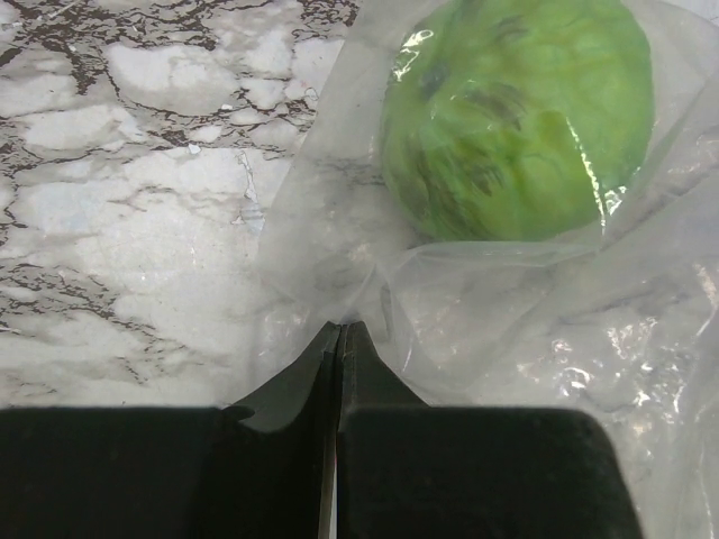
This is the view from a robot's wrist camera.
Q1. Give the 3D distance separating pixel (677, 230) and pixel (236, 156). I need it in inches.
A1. 6.8 inches

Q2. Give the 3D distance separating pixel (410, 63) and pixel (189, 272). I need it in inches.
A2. 3.7 inches

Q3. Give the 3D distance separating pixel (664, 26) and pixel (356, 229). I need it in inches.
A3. 6.0 inches

